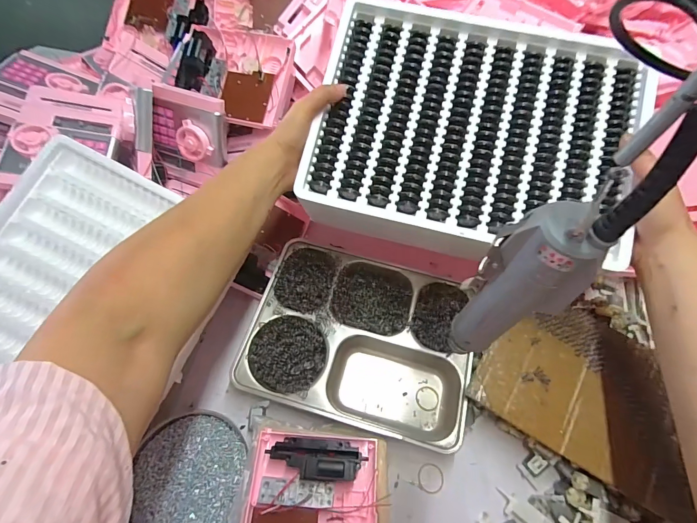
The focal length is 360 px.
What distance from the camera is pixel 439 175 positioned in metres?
0.40

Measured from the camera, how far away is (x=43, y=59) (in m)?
0.61

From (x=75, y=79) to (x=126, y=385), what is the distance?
61.3 centimetres

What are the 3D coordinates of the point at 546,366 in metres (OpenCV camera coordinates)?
(0.233, 0.124, 0.427)

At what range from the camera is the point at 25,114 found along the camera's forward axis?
19.98 inches

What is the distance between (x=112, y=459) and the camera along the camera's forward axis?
18.2 cm

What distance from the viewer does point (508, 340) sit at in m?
0.44

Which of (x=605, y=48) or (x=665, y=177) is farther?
(x=605, y=48)

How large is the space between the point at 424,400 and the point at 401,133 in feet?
1.07

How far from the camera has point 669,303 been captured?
0.32m

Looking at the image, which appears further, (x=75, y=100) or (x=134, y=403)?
(x=75, y=100)

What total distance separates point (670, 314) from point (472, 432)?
0.801 feet

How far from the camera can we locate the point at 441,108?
404 mm

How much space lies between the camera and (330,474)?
36.8 centimetres

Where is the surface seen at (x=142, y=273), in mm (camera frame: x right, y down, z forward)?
(-144, 8, 253)

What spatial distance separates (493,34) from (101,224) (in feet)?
1.65

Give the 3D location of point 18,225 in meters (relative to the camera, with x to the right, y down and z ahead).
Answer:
(-0.366, -0.040, 0.402)

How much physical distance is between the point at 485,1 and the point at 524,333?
482 millimetres

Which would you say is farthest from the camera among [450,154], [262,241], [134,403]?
[262,241]

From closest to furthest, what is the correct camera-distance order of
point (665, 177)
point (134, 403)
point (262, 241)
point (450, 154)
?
point (665, 177), point (134, 403), point (450, 154), point (262, 241)

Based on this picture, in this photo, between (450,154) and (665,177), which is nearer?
(665,177)

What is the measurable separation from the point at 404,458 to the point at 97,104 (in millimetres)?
649

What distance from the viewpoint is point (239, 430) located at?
43.5cm
